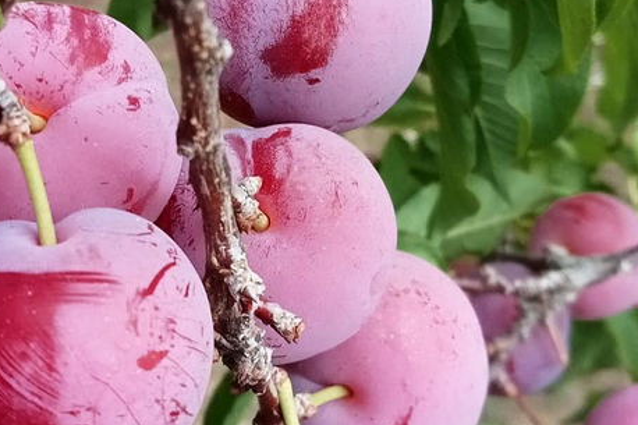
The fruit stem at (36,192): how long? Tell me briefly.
0.7 inches.

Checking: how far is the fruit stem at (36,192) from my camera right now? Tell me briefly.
Its depth is about 7.7 inches.

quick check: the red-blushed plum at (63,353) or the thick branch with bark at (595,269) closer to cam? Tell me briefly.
The closer one is the red-blushed plum.

